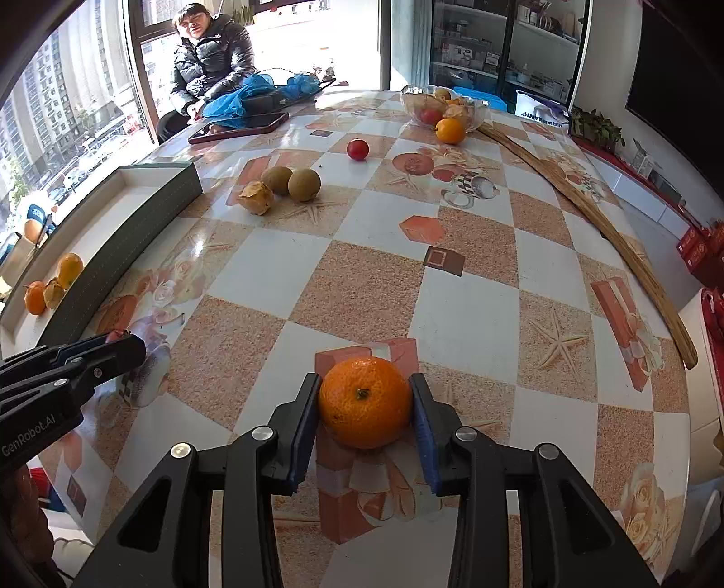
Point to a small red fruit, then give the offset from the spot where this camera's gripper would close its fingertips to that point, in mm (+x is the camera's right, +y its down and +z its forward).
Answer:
[358, 149], offset (-8, -189, 107)

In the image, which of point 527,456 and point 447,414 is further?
point 447,414

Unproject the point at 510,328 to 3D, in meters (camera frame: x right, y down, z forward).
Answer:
(0.083, 0.011, 0.144)

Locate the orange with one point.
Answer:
(365, 401)

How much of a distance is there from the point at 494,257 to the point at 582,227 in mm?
133

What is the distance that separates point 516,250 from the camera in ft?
0.59

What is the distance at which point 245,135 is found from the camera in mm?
314

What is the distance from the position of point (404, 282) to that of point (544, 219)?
0.516 ft

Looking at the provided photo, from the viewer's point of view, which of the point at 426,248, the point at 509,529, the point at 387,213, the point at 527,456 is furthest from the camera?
the point at 387,213

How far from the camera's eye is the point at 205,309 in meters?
0.15

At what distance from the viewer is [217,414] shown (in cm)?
11.6

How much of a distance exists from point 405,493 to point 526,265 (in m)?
0.16

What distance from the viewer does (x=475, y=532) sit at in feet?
0.13

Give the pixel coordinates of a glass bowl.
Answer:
(441,109)

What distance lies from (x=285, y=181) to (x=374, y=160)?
0.10 metres

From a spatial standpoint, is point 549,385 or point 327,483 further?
point 549,385

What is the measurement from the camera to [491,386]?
12.6 cm

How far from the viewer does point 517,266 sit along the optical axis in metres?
0.17

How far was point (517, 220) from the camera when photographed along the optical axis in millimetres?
200

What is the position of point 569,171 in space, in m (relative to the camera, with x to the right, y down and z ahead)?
(0.278, -0.187, 0.270)
